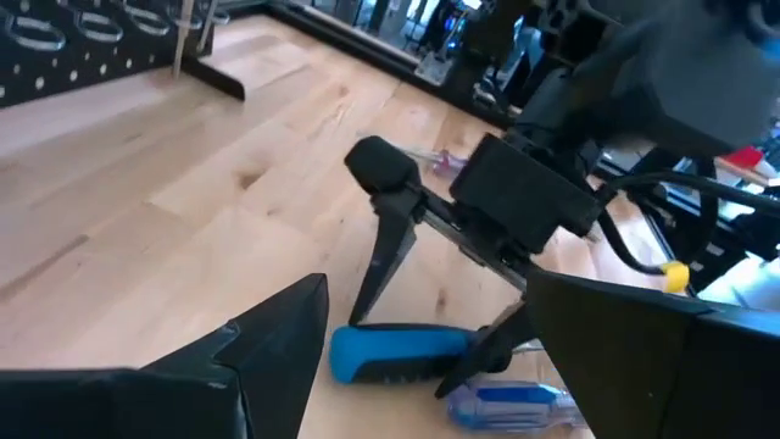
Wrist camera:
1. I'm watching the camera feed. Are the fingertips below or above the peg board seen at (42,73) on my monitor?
below
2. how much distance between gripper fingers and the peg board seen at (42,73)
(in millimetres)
335
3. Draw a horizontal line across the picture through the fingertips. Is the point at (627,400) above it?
no
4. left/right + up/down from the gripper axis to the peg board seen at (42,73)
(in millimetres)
261 left, then 60 up
